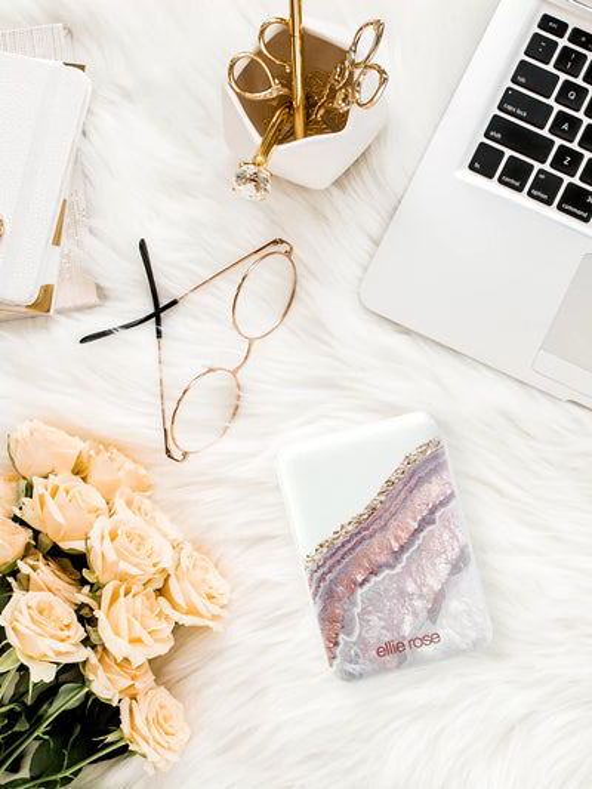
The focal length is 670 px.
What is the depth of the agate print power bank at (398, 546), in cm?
50.8
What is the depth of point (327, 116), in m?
0.438
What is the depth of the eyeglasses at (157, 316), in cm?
53.0
